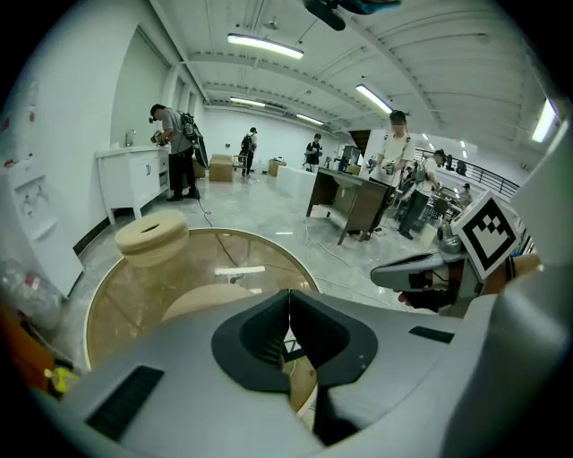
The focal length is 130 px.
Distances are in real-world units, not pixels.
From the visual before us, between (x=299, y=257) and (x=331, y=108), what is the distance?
513.5 cm

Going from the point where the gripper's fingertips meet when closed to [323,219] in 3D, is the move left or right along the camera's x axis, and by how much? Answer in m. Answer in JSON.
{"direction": "right", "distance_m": 0.567}

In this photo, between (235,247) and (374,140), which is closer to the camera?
(235,247)

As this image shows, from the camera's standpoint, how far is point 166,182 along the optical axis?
1.689 m

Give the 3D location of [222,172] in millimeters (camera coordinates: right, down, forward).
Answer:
(-1717, -1371, 3186)

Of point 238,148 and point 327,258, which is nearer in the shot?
point 327,258

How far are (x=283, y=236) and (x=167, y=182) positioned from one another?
206.5 centimetres

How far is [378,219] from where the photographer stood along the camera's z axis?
1.645 metres

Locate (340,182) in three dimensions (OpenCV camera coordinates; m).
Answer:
(0.658, -0.543, 1.611)

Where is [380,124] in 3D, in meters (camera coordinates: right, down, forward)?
(3.095, -3.367, 3.393)

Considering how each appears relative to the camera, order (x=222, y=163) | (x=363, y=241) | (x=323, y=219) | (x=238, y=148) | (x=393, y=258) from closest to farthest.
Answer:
(x=393, y=258), (x=363, y=241), (x=323, y=219), (x=222, y=163), (x=238, y=148)

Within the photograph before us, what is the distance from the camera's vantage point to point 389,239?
201.7 cm

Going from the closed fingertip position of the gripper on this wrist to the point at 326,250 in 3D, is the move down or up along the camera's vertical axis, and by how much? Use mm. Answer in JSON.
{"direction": "down", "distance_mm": 214}

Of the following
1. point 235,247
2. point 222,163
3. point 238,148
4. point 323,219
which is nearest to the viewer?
point 235,247

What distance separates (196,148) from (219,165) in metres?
1.821

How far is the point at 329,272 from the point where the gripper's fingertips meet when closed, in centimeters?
110.4

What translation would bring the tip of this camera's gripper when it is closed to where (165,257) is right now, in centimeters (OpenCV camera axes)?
(-36.2, 4.0, 19.4)

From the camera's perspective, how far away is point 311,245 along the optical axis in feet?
4.651

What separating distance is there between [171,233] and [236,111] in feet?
20.345

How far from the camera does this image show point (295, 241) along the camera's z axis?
1413 millimetres

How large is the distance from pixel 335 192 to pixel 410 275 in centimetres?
212.9

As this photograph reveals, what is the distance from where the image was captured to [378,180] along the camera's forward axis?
1462 millimetres

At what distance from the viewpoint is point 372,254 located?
1.502 meters

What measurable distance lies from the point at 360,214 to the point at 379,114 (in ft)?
13.084

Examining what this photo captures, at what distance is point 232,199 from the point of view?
2.215 m

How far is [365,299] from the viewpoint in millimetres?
902

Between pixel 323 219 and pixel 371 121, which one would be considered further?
pixel 371 121
